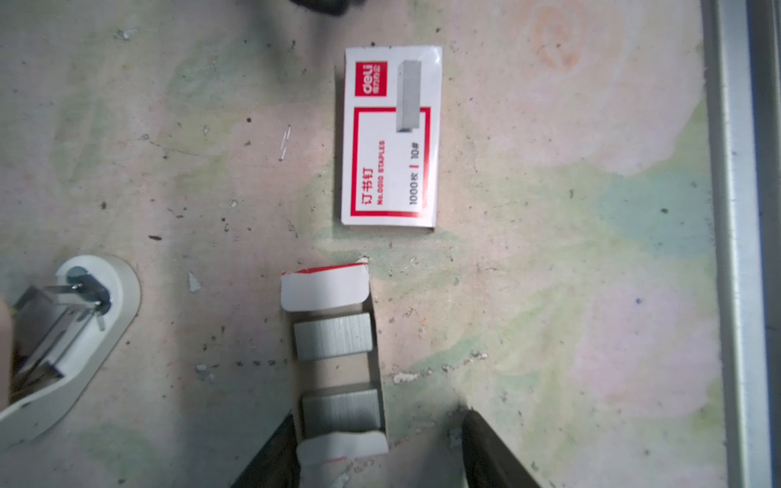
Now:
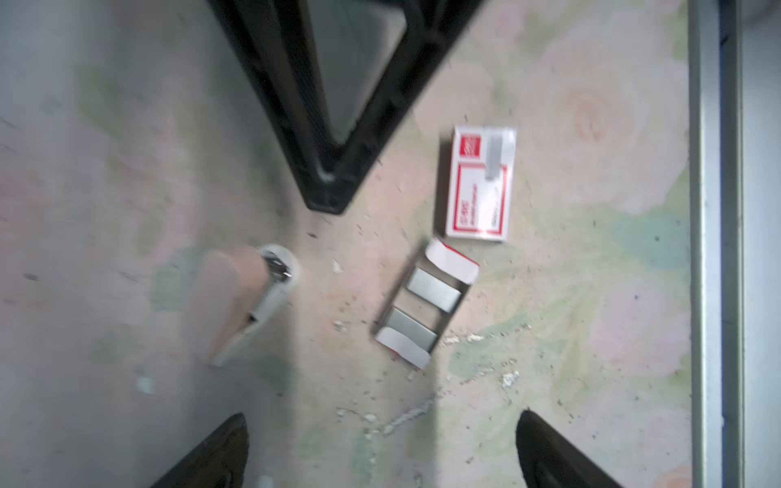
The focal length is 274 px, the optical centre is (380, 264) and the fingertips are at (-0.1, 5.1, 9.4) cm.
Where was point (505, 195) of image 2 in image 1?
[428, 153]
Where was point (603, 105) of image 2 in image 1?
[575, 12]
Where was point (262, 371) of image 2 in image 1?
[94, 448]
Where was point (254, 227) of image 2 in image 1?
[67, 230]
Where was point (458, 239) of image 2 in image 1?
[366, 228]
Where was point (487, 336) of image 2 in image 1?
[423, 373]
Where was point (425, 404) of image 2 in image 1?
[338, 482]
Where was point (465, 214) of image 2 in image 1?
[369, 189]
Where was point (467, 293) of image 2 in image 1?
[379, 316]
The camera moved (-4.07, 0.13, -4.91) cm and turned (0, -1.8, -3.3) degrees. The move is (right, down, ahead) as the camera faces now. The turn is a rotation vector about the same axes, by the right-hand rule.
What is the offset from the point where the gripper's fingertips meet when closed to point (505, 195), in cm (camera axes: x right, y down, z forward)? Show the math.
Match in image 1: (428, 153)
Lens distortion: small
Corrected for the turn = (428, 153) rotated by (0, 1.8, 3.3) degrees = (443, 156)
Parallax in x = 443 − 505 = -62 px
Pixels from centre = 443 − 380 = 63 px
Depth = (focal length × move right − pixels from centre × move ahead) ÷ parallax = (274 × (-4.07) − 63 × (-4.91)) ÷ (-62) = (-1115.18 − (-309.33)) ÷ (-62) = -805.85 ÷ (-62) = 13.0 cm
Right of the camera ≈ 6.0 cm
Down from the camera ≈ -3.1 cm
Offset = (right, down, depth) − fingertips = (6.0, -3.1, 13.0) − (-0.1, 5.1, 9.4) = (6.1, -8.2, 3.6) cm
Would closing now pinch that exact spot? no
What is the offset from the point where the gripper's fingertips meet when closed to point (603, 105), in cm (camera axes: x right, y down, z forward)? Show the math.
Match in image 1: (575, 12)
Lens distortion: small
Corrected for the turn = (575, 12) rotated by (0, 1.8, 3.3) degrees = (603, 18)
Parallax in y = 18 − 105 = -87 px
Pixels from centre = 18 − 264 = -246 px
Depth = (focal length × move down − pixels from centre × move ahead) ÷ parallax = (274 × 0.13 − (-246) × (-4.91)) ÷ (-87) = (35.62 − 1207.86) ÷ (-87) = -1172.24 ÷ (-87) = 13.5 cm
Right of the camera ≈ 11.0 cm
Down from the camera ≈ -7.4 cm
Offset = (right, down, depth) − fingertips = (11.0, -7.4, 13.5) − (-0.1, 5.1, 9.4) = (11.1, -12.5, 4.1) cm
Would closing now pinch that exact spot? no
